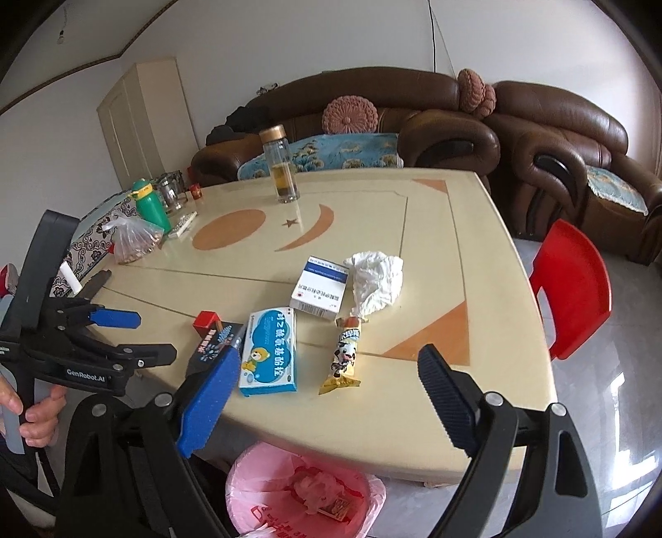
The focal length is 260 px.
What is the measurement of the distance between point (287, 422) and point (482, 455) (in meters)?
0.22

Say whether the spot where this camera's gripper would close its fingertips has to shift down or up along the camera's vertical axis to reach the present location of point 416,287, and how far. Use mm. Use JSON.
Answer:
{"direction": "up", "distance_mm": 26}

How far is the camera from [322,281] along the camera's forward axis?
0.34m

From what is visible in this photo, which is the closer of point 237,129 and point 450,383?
point 450,383

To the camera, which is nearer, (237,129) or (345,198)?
(345,198)

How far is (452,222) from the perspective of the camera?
1.493 ft

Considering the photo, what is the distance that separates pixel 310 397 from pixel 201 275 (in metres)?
0.34

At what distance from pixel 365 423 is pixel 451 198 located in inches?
20.82

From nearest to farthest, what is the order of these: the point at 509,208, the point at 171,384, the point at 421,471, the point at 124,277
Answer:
the point at 421,471, the point at 171,384, the point at 124,277, the point at 509,208

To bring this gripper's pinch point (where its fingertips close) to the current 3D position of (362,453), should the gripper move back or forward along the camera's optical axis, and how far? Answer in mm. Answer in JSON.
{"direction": "forward", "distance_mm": 64}

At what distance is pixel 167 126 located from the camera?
6.345 feet

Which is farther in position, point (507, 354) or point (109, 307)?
point (109, 307)

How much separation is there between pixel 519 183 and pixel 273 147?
3.711ft

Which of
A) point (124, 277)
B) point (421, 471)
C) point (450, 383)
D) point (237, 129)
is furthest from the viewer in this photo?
point (237, 129)

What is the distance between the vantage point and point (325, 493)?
0.45 meters

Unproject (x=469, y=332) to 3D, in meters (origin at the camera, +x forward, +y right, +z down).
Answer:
(0.268, 0.170, 0.063)

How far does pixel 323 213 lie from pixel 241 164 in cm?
118.1

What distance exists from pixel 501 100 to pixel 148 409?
6.572 ft

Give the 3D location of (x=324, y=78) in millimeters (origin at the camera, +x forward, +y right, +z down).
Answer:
(1427, -29, -1470)

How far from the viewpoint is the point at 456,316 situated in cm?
29.0

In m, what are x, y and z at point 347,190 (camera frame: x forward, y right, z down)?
(0.652, 0.051, -0.240)

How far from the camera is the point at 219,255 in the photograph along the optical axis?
508mm

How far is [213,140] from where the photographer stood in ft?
4.69

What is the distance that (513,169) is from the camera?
89.4 cm

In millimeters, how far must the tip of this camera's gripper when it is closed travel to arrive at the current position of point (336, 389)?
144

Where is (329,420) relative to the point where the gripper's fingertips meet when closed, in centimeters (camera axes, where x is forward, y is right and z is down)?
(9.4, 0.0, 10.2)

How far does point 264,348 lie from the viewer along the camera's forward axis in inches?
10.92
